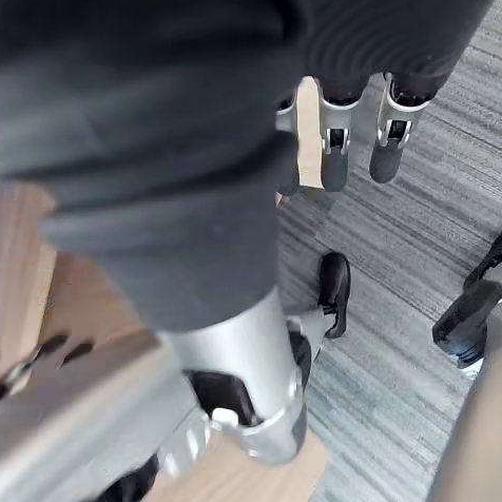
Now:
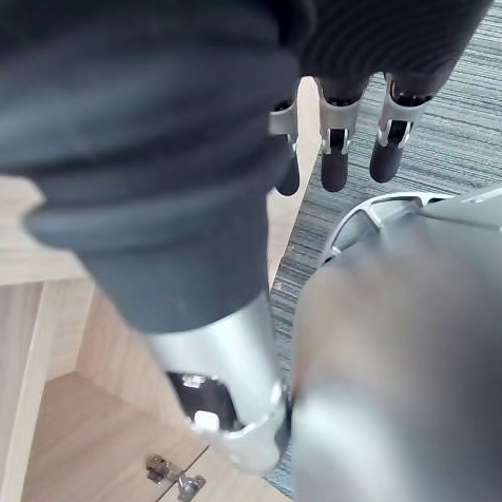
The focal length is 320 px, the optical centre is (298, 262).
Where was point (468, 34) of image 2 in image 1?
on the gripper
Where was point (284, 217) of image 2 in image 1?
hidden
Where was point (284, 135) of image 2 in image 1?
on the gripper
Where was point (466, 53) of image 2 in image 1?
[499, 24]
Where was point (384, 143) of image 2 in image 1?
on the gripper
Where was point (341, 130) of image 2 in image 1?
on the gripper
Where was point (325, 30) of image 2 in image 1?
on the gripper
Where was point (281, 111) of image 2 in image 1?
on the gripper
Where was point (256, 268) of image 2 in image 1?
on the gripper
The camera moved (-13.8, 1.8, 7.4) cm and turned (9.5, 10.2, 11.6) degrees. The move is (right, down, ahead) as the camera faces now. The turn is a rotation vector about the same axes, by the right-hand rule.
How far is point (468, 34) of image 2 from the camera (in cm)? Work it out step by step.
Match in image 1: it moves with the camera, so can't triangulate
Estimated depth ≈ 7.5 cm
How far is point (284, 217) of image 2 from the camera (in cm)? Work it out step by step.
Match in image 1: hidden, so can't triangulate
Estimated depth ≈ 61.3 cm
